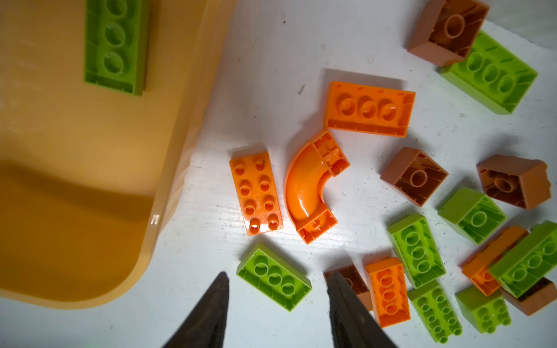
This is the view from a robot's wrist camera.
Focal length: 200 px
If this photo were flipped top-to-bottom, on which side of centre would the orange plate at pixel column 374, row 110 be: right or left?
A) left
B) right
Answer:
B) right
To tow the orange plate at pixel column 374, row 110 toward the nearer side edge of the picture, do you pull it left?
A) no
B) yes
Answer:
A) no
